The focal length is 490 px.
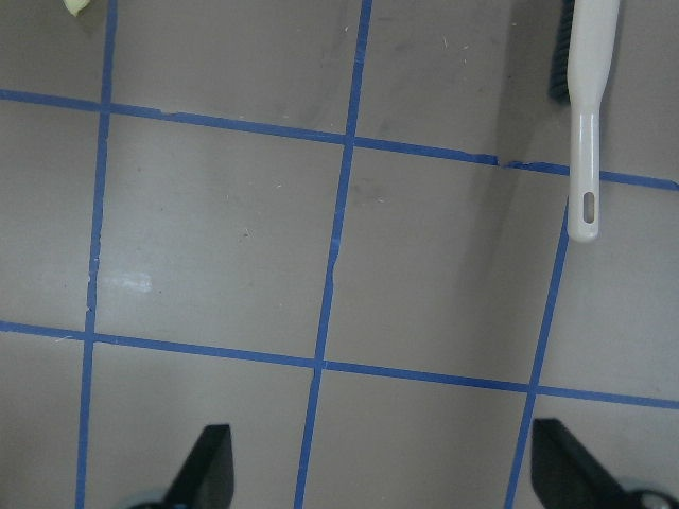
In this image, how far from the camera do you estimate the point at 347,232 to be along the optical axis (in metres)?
0.51

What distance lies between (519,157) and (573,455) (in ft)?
1.42

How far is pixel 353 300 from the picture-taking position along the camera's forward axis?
20.65 inches

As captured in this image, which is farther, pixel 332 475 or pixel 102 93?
pixel 332 475

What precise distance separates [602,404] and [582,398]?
2.4cm

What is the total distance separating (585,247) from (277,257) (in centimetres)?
32.6

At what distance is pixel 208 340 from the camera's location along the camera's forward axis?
20.78 inches

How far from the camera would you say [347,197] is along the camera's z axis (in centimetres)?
50.7

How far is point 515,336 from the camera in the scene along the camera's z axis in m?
0.54

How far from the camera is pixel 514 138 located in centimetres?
50.2

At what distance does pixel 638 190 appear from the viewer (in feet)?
1.69

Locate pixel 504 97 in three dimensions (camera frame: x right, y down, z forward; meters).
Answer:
(0.165, -0.161, 0.496)

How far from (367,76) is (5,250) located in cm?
41.2

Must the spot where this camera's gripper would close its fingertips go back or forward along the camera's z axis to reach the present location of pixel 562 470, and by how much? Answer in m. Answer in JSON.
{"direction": "back", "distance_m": 0.036}

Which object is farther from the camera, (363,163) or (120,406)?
(120,406)

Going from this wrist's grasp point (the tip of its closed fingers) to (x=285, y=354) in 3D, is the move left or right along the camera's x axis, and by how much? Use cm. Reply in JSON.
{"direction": "left", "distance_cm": 7.2}

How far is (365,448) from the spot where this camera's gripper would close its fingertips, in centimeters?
42.2

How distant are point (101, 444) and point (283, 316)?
25.1 centimetres

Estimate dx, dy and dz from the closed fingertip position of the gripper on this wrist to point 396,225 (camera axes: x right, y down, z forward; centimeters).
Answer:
(4.5, -9.0, 35.3)

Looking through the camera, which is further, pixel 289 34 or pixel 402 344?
pixel 402 344

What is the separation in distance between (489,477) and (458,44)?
1.549 ft

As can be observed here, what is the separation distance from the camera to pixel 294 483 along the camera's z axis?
1.825 feet

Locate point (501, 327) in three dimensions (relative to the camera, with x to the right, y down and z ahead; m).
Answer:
(0.174, 0.077, 0.533)

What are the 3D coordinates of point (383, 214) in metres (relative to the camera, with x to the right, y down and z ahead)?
(0.044, -0.043, 0.511)

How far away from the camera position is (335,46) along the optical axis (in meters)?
0.48
